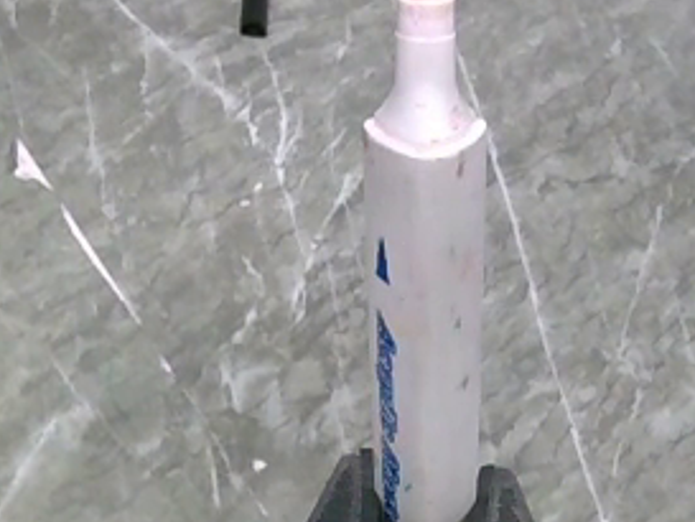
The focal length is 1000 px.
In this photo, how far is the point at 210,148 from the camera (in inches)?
18.41

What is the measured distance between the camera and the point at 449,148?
9.5 cm

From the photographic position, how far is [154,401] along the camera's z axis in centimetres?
40.7

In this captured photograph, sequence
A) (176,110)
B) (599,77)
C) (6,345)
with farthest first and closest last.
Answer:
(599,77), (176,110), (6,345)

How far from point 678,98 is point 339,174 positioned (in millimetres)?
201

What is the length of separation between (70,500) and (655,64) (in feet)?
1.233

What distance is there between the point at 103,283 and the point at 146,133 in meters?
0.076

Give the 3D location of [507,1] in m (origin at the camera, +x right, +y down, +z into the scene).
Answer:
(0.087, -0.139, 0.547)

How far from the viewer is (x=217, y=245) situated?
445 millimetres

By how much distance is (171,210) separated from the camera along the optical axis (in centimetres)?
44.9

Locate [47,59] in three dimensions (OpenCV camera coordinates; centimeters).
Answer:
(-13.1, -8.8, 47.4)

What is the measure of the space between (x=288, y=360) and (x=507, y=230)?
0.416ft

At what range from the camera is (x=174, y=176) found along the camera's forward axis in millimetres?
457

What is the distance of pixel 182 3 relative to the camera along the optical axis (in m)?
0.502

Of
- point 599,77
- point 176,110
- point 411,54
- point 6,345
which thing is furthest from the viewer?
point 599,77

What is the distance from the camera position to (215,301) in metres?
0.432

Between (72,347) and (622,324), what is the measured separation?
245mm

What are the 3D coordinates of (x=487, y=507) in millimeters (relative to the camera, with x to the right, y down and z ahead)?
(17, 29, 116)

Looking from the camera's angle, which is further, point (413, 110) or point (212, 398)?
point (212, 398)

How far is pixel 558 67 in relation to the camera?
531 millimetres

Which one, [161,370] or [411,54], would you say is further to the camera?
[161,370]

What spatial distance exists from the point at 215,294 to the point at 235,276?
1.2 cm
